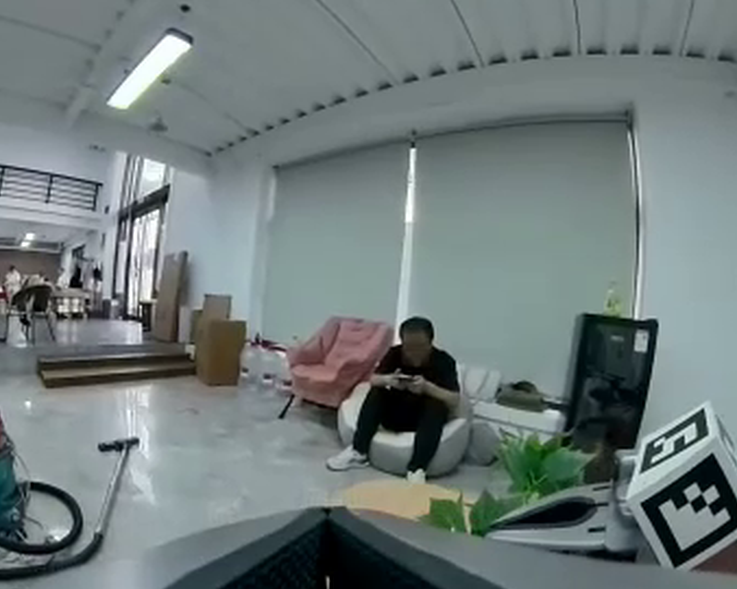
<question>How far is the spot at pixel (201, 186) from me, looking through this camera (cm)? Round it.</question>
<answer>That's 423 cm.</answer>
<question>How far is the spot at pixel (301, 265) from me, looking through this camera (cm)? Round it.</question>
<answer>That's 348 cm.</answer>
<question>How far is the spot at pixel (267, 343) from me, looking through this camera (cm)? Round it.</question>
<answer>That's 355 cm.</answer>
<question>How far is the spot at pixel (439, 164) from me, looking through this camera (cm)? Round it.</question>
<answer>That's 284 cm.</answer>
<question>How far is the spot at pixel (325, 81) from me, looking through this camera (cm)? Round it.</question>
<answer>That's 272 cm.</answer>
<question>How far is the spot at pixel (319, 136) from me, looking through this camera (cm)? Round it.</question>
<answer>That's 315 cm.</answer>
